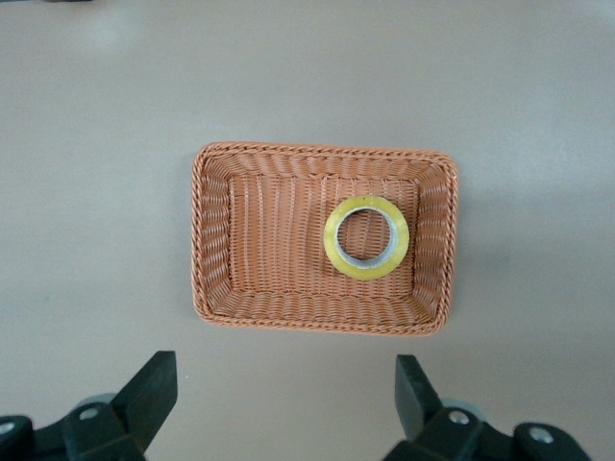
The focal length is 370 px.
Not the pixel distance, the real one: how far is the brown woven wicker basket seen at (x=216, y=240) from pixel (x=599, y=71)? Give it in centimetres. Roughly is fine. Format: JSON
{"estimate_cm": 58}
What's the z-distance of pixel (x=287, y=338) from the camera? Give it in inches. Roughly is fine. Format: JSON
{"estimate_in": 22}
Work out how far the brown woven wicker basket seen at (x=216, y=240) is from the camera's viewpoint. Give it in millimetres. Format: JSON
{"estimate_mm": 524}
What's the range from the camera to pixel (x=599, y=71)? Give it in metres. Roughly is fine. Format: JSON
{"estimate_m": 0.51}
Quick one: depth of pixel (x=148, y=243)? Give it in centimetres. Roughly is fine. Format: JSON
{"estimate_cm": 56}
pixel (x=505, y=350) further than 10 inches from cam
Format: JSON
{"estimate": true}
